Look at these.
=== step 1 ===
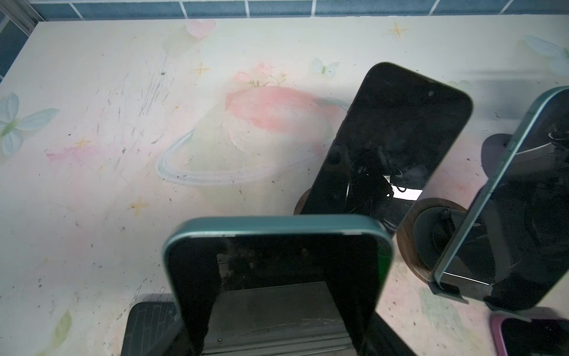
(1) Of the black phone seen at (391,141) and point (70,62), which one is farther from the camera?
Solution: point (70,62)
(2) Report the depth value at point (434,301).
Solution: 20.3 cm
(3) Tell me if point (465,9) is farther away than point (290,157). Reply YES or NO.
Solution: YES
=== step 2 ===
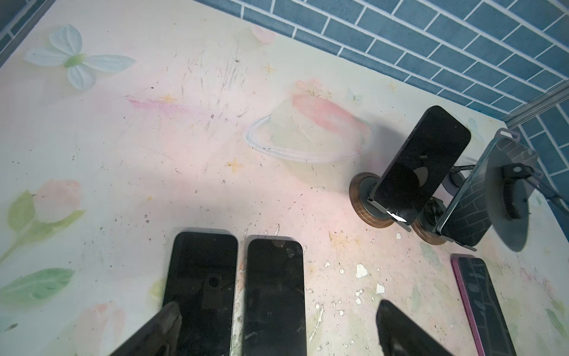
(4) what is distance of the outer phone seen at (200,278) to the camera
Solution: 21.8 cm
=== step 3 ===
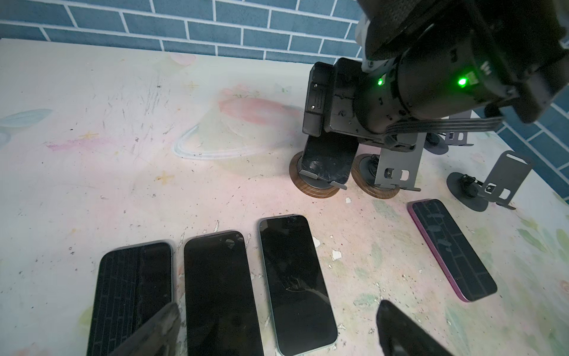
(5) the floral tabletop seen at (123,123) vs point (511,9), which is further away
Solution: the floral tabletop seen at (123,123)
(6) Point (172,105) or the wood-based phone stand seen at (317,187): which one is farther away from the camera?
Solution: point (172,105)
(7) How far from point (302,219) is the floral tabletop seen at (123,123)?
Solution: 32.6 cm
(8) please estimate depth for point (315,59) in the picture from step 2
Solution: 44.8 cm
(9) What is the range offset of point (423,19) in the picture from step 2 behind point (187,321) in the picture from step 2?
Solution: 24.1 cm
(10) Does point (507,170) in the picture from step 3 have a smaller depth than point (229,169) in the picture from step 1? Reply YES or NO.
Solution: NO
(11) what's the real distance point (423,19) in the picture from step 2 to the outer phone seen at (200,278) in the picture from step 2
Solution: 64.5 cm
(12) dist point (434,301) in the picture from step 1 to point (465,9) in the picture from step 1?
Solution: 47.9 cm
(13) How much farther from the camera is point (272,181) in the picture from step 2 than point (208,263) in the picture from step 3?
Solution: 6.2 cm
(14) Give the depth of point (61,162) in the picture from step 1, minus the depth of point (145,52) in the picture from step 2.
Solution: -4.2 cm
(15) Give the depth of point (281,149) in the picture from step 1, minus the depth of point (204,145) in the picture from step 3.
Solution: -6.7 cm
